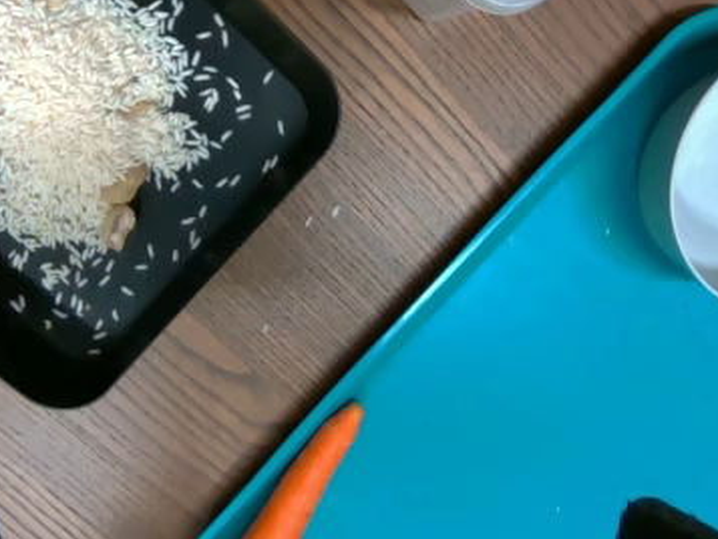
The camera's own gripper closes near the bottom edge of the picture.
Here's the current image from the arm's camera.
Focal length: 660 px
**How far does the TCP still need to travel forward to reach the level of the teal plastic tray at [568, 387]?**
212 mm.

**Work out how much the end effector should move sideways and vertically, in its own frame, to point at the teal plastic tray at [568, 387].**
Right by 136 mm and down by 123 mm.

